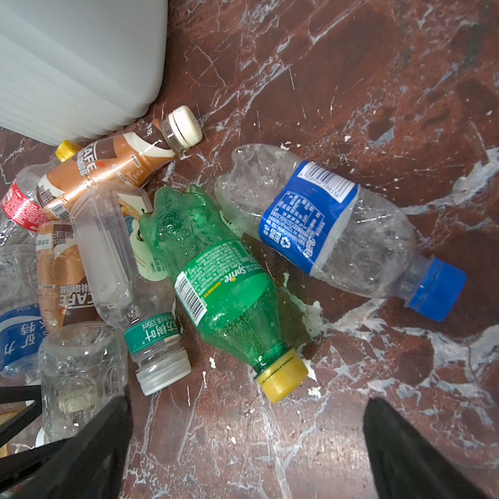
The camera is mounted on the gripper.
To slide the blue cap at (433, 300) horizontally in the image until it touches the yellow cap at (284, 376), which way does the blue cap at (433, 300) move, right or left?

left

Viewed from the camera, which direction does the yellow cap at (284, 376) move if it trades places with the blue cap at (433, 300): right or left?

right

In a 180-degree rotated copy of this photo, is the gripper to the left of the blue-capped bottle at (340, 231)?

no

